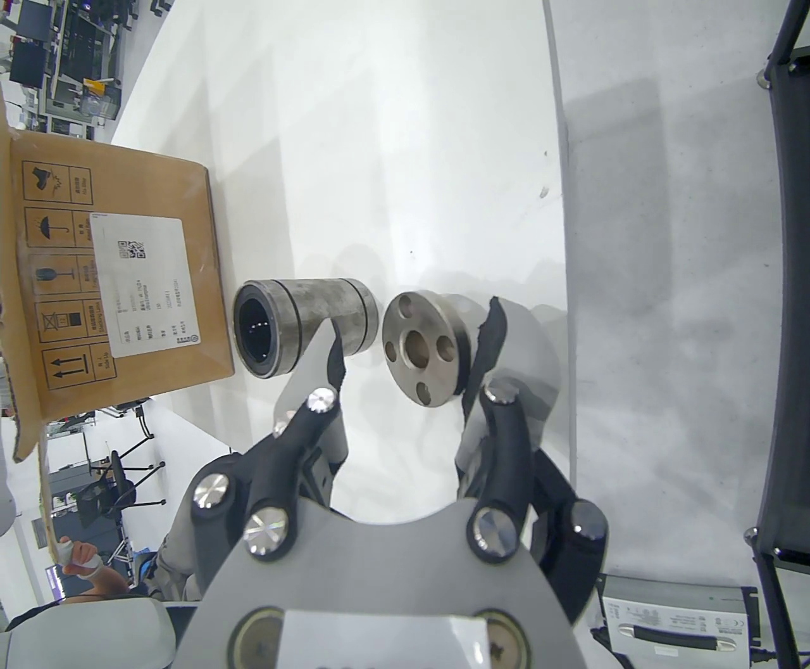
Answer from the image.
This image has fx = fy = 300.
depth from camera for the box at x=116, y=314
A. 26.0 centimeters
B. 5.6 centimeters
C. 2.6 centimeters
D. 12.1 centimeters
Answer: A
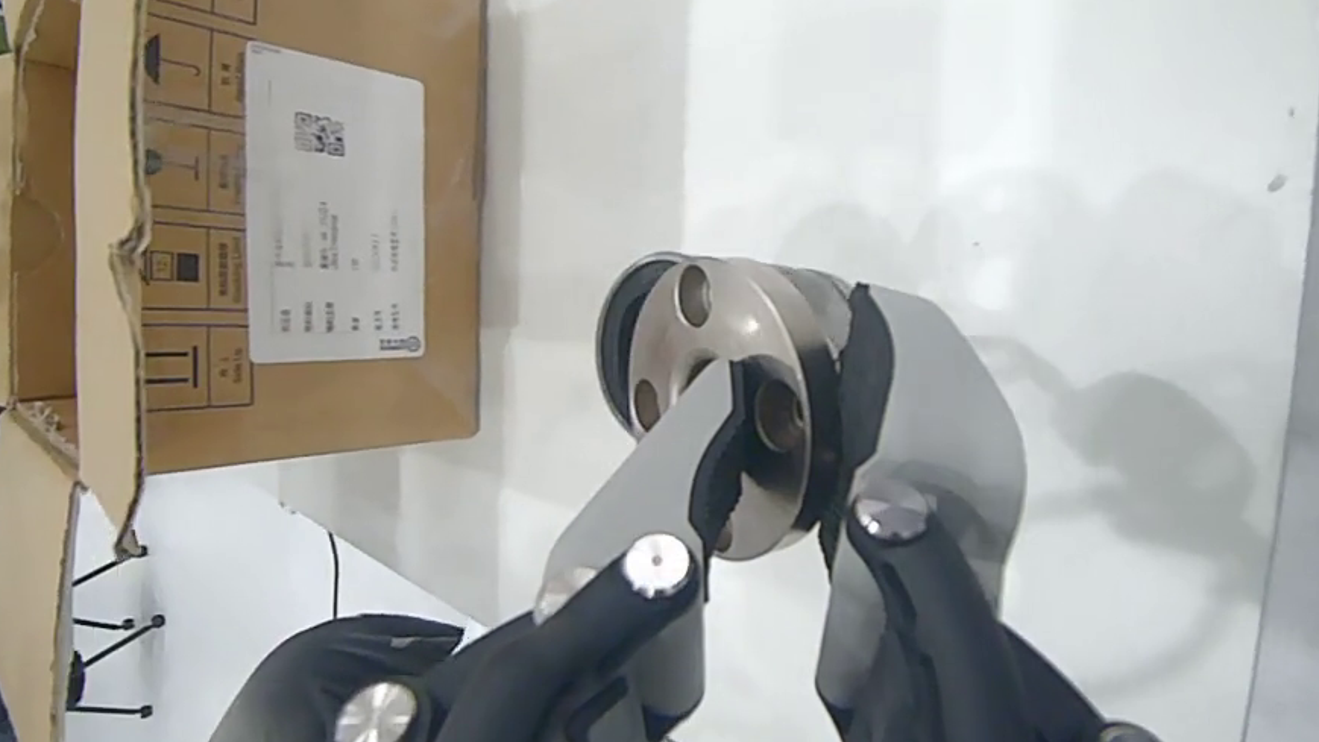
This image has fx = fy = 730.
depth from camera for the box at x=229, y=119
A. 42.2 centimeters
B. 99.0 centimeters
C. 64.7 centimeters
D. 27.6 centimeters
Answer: D
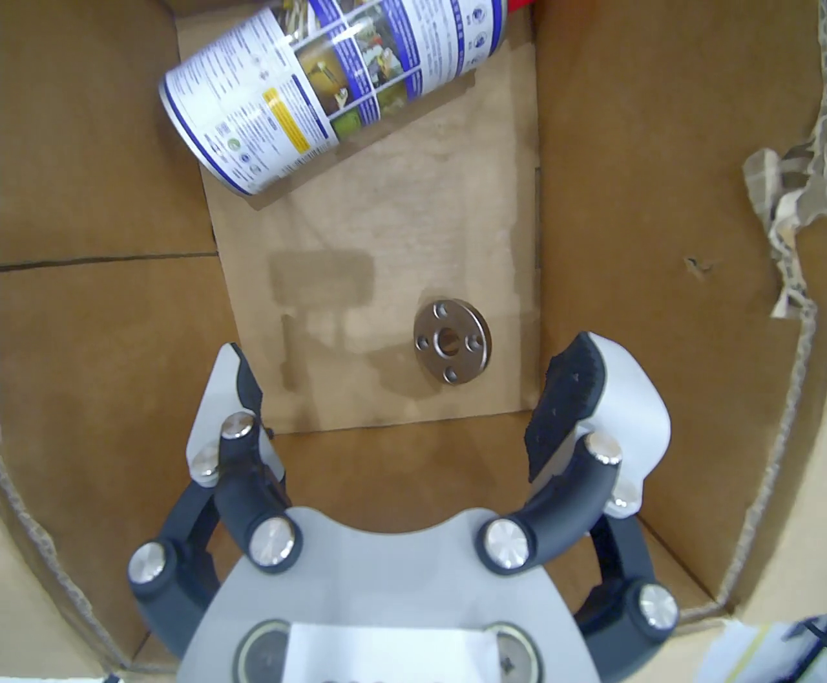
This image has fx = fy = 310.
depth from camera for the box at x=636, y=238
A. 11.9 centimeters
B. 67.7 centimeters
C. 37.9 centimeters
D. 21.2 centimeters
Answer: A
